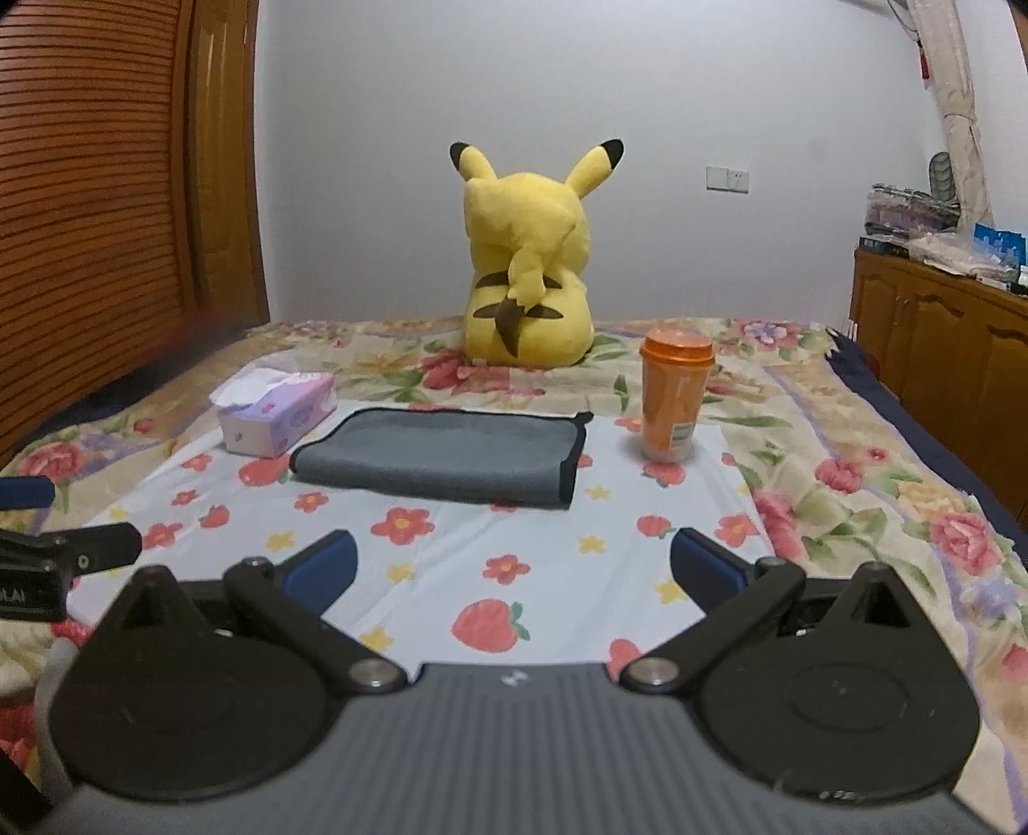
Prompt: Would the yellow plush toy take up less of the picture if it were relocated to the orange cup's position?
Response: no

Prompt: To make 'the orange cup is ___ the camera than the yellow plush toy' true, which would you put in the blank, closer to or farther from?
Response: closer to

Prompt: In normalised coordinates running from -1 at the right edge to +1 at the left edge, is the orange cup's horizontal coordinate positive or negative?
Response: negative

